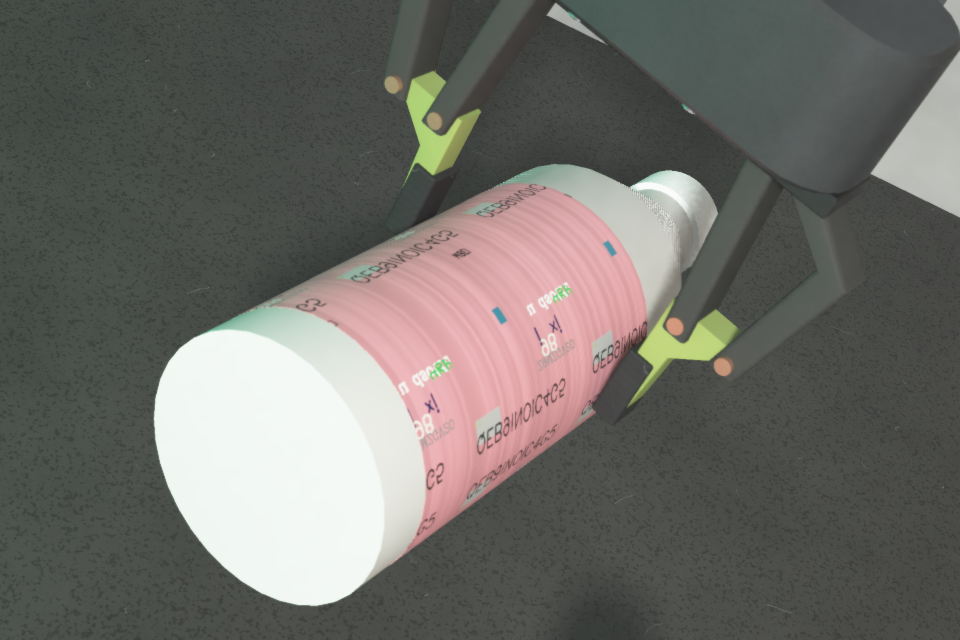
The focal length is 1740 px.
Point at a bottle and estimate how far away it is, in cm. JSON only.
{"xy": [416, 374], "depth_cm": 38.1}
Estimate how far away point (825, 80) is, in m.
0.360
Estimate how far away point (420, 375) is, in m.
0.382
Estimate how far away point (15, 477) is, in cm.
53.3
